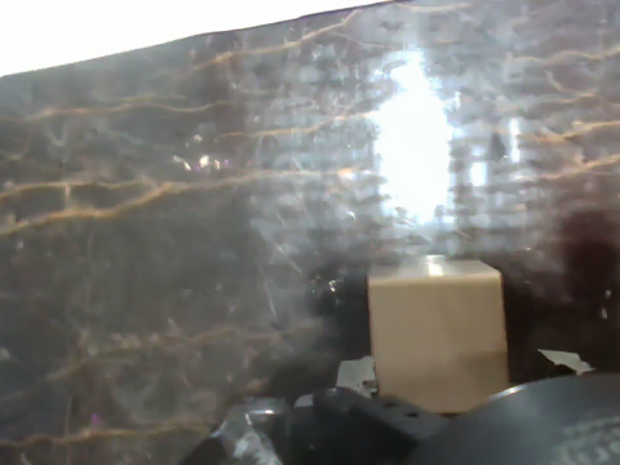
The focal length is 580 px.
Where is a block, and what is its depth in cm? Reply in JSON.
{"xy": [437, 331], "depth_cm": 18.1}
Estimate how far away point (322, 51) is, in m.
0.250
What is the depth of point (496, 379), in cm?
17.8
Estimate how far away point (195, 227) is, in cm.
25.4
